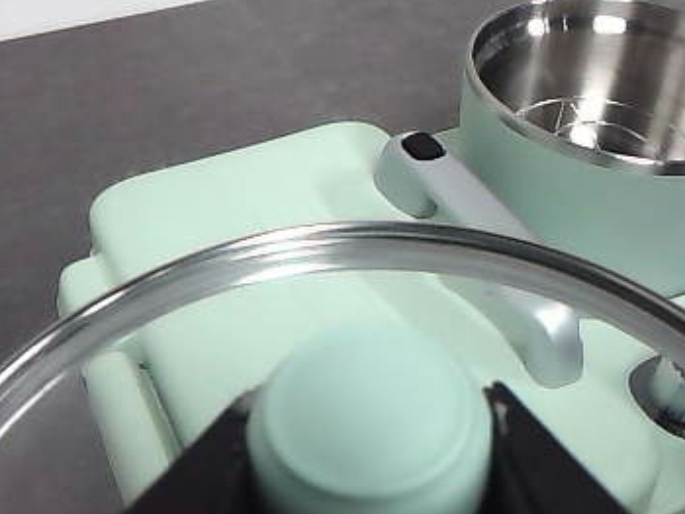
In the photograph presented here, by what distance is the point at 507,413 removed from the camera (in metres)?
0.109

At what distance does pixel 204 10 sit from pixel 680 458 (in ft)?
1.788

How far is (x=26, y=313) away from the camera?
0.498m

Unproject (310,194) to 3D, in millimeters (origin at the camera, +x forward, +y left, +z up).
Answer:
(448, 16, 32)

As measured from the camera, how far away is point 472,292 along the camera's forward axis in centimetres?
39.1

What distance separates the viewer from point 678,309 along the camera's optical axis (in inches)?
6.34

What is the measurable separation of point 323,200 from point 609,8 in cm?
19.7

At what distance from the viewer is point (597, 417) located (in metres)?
0.350

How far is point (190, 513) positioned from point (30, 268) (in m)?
0.465

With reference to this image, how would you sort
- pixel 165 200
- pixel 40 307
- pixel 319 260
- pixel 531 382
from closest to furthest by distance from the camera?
pixel 319 260 → pixel 531 382 → pixel 165 200 → pixel 40 307

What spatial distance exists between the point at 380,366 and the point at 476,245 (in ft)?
0.237

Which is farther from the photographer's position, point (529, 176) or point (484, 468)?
point (529, 176)

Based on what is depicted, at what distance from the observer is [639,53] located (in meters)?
0.489

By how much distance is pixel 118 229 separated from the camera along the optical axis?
42.3 centimetres

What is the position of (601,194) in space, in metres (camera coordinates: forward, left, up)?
(0.394, -0.116, 0.028)

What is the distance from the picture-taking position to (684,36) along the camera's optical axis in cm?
47.8

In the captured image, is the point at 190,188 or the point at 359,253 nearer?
the point at 359,253

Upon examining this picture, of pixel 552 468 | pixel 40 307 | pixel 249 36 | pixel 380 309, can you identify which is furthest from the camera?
pixel 249 36

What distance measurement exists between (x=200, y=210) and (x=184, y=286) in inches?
10.86

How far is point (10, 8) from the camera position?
2.259ft

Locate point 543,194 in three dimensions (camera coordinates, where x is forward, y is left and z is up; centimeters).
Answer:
(41.2, -9.4, 2.9)

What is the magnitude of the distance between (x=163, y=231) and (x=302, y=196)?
71mm

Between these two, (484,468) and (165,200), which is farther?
(165,200)
